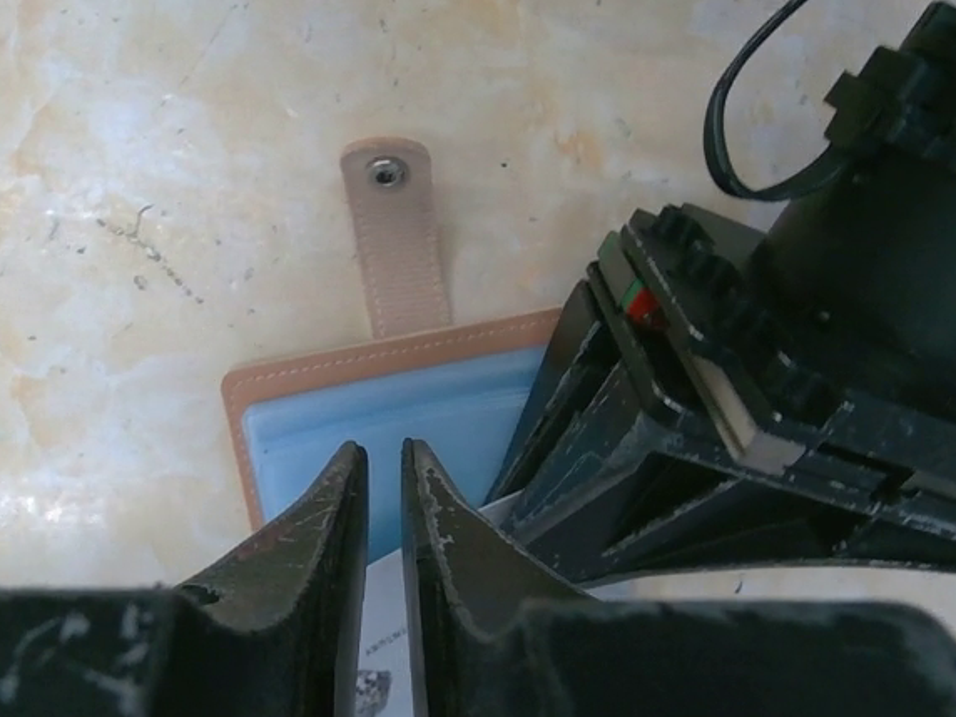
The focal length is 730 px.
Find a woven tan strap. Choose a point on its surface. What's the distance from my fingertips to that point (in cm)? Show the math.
Where the fingertips would meet: pixel (383, 459), depth ≈ 14.9 cm
Woven tan strap: pixel (385, 162), depth ≈ 17.5 cm
Forward = object depth - fingertip depth = 17.5 - 14.9 = 2.6 cm
Right of the fingertips ≈ 0.0 cm
Down from the fingertips ≈ -6.8 cm
Total distance = √(forward² + right² + down²) = √(2.6² + 0.0² + (-6.8)²) = 7.3 cm
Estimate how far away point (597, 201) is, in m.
0.203
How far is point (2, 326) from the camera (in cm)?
17.8
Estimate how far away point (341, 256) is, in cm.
19.2
